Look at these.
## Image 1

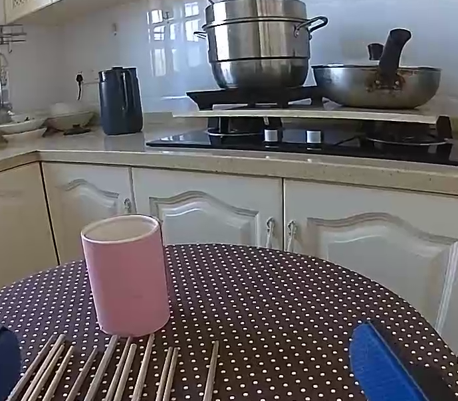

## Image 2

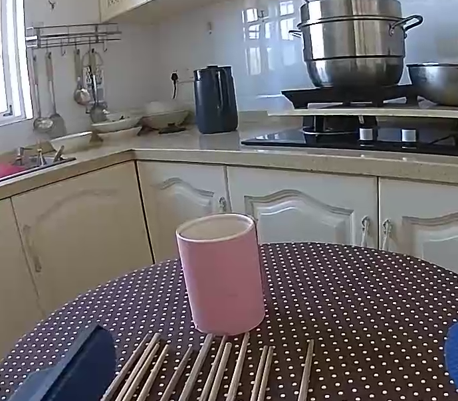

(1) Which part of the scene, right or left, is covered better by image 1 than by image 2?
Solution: Right
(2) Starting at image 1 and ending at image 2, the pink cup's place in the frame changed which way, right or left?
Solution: Right
